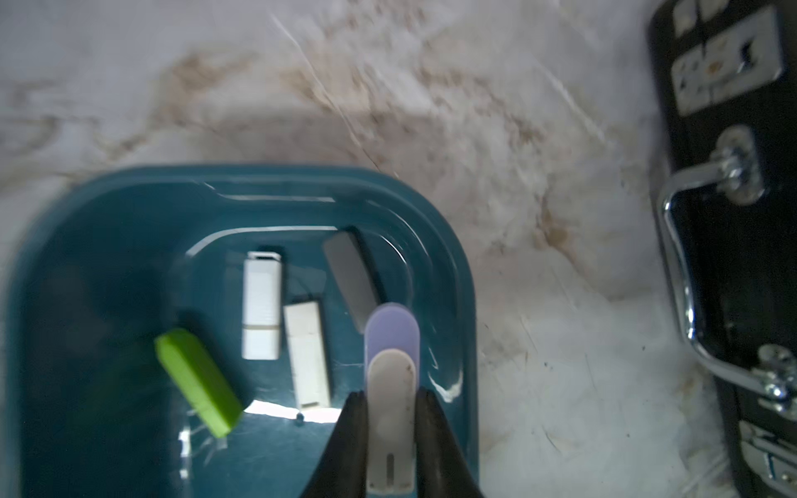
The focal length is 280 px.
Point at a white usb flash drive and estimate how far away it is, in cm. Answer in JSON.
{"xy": [261, 263], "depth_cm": 15.3}
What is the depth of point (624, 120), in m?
0.174
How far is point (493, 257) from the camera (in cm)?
17.0
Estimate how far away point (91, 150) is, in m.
0.157
